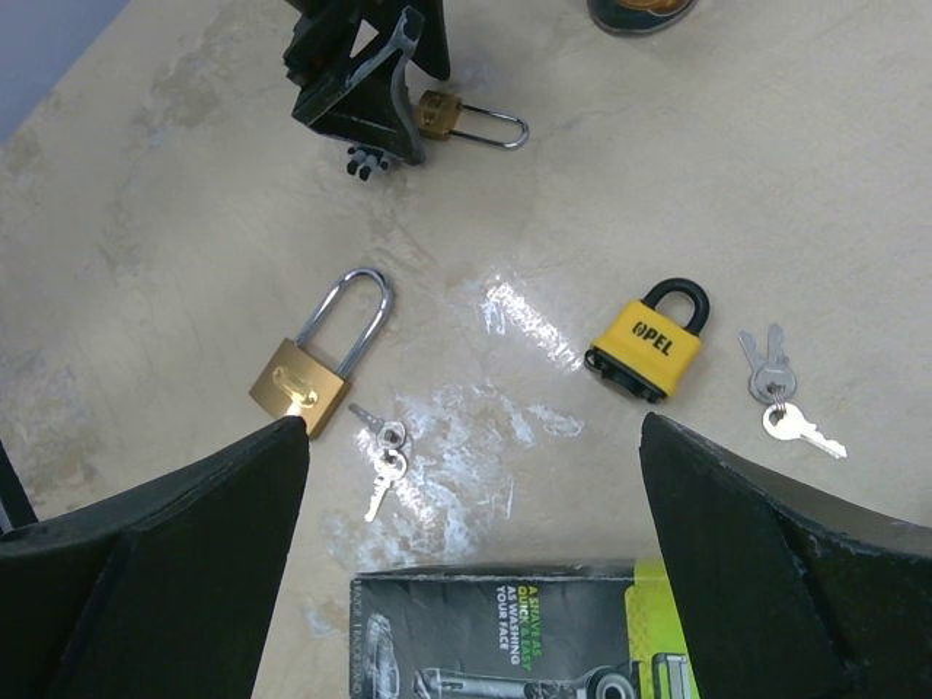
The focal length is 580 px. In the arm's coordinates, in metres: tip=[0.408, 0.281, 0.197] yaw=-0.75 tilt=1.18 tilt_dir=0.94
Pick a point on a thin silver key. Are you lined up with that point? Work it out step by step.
Thin silver key: at (393, 465)
Going straight down, the gripper lands at: (569, 480)
Gap right in the image: about -0.106 m
Gap up in the image: about 0.012 m
Image right, in the arm's axes = (cos(yaw), sin(yaw)) = (cos(-0.75), sin(-0.75)) = (0.732, -0.682)
Image up, in the arm's axes = (-sin(yaw), cos(yaw)) = (0.682, 0.732)
Move = gap right * image right + gap up * image up = -0.106 * (0.732, -0.682) + 0.012 * (0.682, 0.732) = (-0.069, 0.081) m
Goal = tip + move = (0.408, 0.281) + (-0.069, 0.081) = (0.339, 0.362) m
Distance to move = sqrt((-0.069)^2 + 0.081^2) = 0.106 m
Lined up (within 0.02 m)? 0.106 >= 0.02, so no
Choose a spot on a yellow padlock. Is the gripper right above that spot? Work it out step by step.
Yellow padlock: at (645, 353)
Going straight down, the gripper lands at: (569, 480)
Gap right in the image: about 0.045 m
Gap up in the image: about 0.060 m
Image right, in the arm's axes = (cos(yaw), sin(yaw)) = (cos(-0.75), sin(-0.75)) = (0.732, -0.682)
Image up, in the arm's axes = (-sin(yaw), cos(yaw)) = (0.682, 0.732)
Move = gap right * image right + gap up * image up = 0.045 * (0.732, -0.682) + 0.060 * (0.682, 0.732) = (0.074, 0.013) m
Goal = tip + move = (0.408, 0.281) + (0.074, 0.013) = (0.482, 0.294) m
Distance to move = sqrt(0.074^2 + 0.013^2) = 0.075 m
Lined up (within 0.02 m)? 0.075 >= 0.02, so no
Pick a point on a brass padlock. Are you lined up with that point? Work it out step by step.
Brass padlock: at (296, 385)
Going straight down, the gripper lands at: (569, 480)
Gap right in the image: about -0.167 m
Gap up in the image: about 0.062 m
Image right, in the arm's axes = (cos(yaw), sin(yaw)) = (cos(-0.75), sin(-0.75)) = (0.732, -0.682)
Image up, in the arm's axes = (-sin(yaw), cos(yaw)) = (0.682, 0.732)
Move = gap right * image right + gap up * image up = -0.167 * (0.732, -0.682) + 0.062 * (0.682, 0.732) = (-0.080, 0.159) m
Goal = tip + move = (0.408, 0.281) + (-0.080, 0.159) = (0.328, 0.440) m
Distance to move = sqrt((-0.080)^2 + 0.159^2) = 0.178 m
Lined up (within 0.02 m)? 0.178 >= 0.02, so no
